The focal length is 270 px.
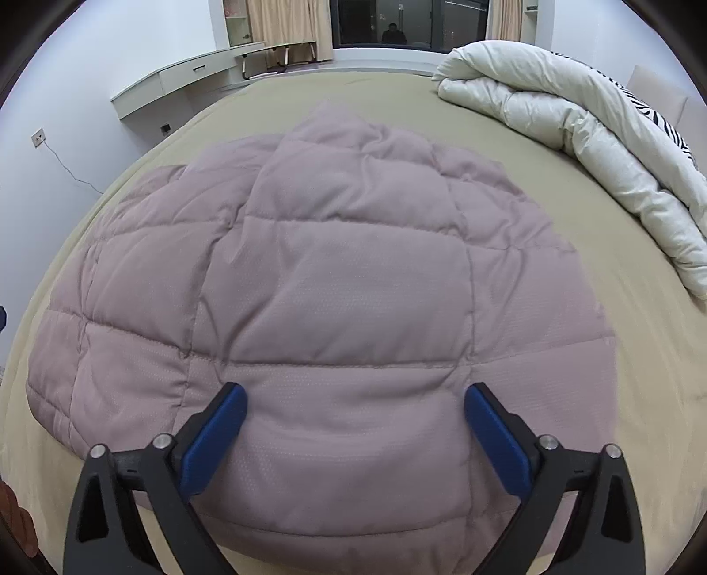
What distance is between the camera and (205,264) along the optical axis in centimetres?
12.5

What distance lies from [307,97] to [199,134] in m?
0.316

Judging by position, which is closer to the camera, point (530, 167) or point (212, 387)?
point (212, 387)

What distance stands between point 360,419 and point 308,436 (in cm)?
2.2

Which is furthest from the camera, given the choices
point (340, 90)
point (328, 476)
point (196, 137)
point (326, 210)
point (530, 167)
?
point (340, 90)

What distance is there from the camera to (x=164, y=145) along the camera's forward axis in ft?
1.590

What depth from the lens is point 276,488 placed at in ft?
0.274

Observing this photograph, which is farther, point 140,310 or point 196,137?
point 196,137

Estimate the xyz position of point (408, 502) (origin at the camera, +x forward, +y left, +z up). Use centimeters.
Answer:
(8.5, -2.2, -8.1)

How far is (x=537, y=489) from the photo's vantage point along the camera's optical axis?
4.2 cm

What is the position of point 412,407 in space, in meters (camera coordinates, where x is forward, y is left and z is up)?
(0.104, -0.024, -0.043)

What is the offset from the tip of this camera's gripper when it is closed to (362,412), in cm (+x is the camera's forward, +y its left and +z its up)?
(-2.7, -0.2, -0.7)

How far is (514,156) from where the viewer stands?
36.0 centimetres

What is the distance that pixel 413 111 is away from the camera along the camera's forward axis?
0.487 m

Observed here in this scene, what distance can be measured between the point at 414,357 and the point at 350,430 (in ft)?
0.138

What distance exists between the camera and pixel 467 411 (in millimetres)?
102

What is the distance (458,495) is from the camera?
0.087 meters

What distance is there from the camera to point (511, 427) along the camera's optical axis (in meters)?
0.072

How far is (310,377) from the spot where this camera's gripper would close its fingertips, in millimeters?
30

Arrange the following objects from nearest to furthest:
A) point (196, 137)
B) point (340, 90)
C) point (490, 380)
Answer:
point (490, 380) → point (196, 137) → point (340, 90)

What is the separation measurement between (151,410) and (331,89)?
89.8cm

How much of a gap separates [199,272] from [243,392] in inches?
2.67

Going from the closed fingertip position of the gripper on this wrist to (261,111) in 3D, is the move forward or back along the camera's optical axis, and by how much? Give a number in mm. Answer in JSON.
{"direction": "forward", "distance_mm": 395}

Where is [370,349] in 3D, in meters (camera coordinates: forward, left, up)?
(0.114, -0.006, -0.020)

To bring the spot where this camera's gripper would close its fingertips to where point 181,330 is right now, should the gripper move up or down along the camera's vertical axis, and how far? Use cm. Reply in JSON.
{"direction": "up", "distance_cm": 2.3}

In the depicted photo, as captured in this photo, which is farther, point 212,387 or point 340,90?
point 340,90

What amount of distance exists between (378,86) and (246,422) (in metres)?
0.954
